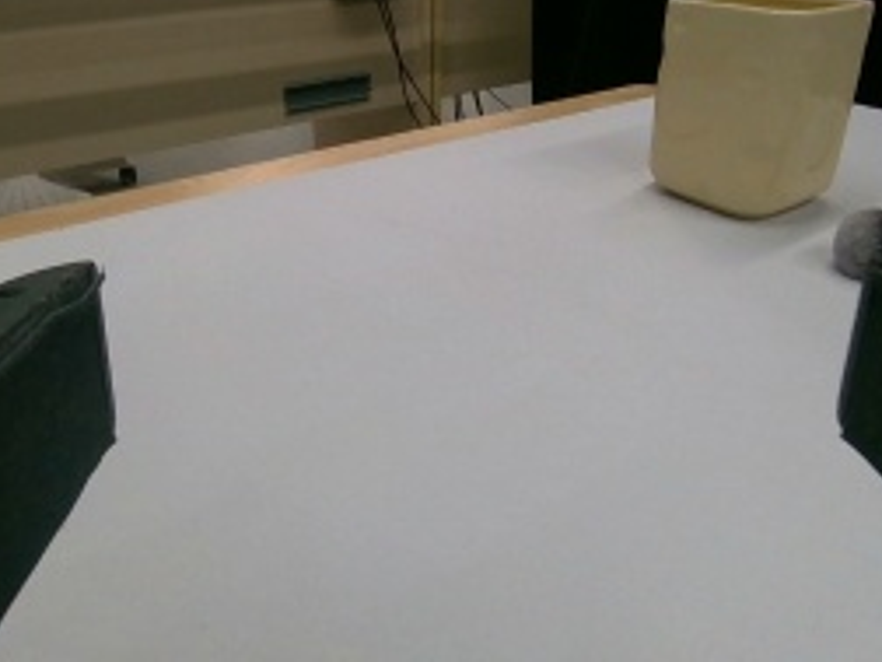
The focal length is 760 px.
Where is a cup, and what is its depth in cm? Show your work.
Pixel: (764, 43)
Edge pixels: (660, 87), (847, 112)
Size in pixels = √((847 - 660)² + (112 - 87)²) = 189 px
Physical size ≈ 9.6 cm
Distance = focal length · physical size / size in pixels = 760 · 9.6 / 189 = 38.6 cm
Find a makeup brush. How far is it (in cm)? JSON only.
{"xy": [880, 232], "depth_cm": 33.9}
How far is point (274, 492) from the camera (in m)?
0.23
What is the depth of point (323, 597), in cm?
19.4
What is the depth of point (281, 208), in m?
0.44
